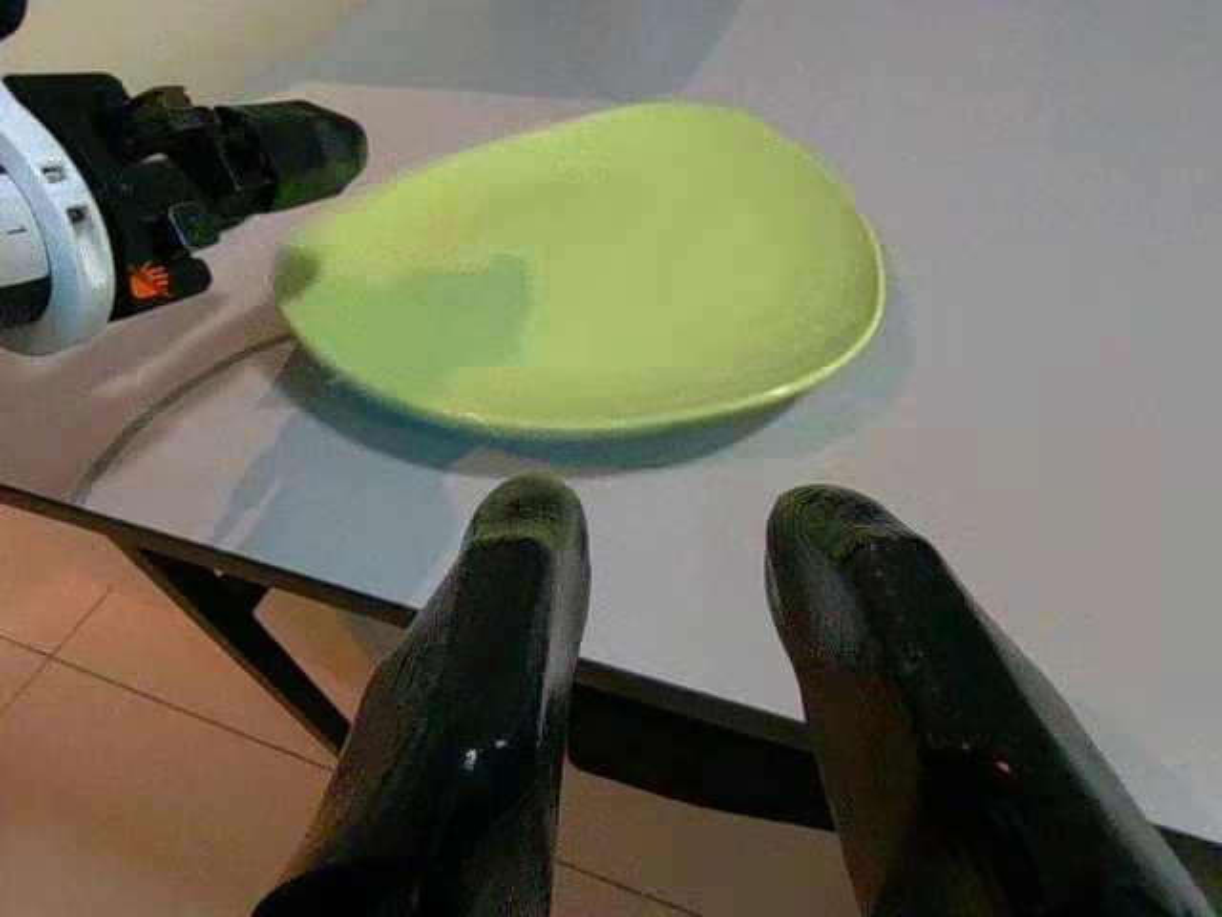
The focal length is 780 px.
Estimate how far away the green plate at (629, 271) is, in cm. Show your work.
Actual size ≈ 20.5 cm
Opposite edges: (306, 345), (862, 219)
Apparent size = √((862 - 306)² + (345 - 219)²) = 570 px
Distance = focal length × actual size / apparent size = 780 × 20.5 / 570 = 28.1 cm
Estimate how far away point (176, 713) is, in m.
0.937
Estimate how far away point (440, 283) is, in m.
0.300
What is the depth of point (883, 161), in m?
0.319
